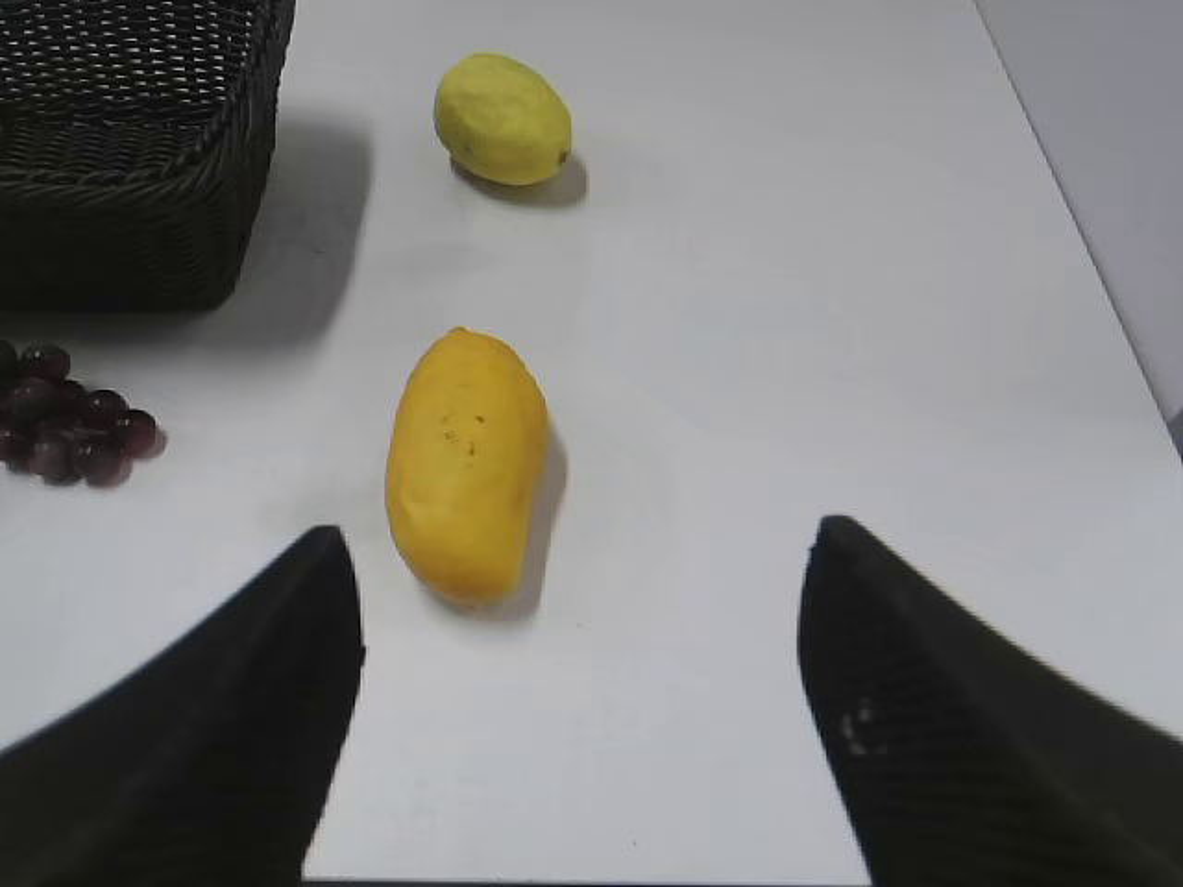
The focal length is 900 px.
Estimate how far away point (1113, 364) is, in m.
0.444
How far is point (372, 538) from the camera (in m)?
0.378
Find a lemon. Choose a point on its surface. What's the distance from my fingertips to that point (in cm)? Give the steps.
Where the fingertips would meet: pixel (586, 599), depth ≈ 12.1 cm
Lemon: pixel (501, 119), depth ≈ 46.5 cm
Ahead = object depth - fingertip depth = 46.5 - 12.1 = 34.4 cm
Right of the fingertips ≈ -4.7 cm
Down from the fingertips ≈ -17.4 cm
Straight-line distance = sqrt(ahead^2 + right^2 + down^2) = sqrt(34.4^2 + (-4.7)^2 + (-17.4)^2) = 38.8 cm
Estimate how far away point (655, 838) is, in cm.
31.2
